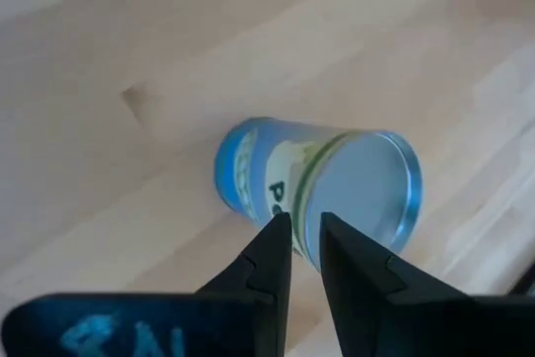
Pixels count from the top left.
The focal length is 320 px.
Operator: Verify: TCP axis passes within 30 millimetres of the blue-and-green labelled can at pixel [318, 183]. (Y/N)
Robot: Y
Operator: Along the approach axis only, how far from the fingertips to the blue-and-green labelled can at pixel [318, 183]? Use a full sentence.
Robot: Measured along the approach axis, the fingertips are short of the blue-and-green labelled can at pixel [318, 183] by 2.3 centimetres.
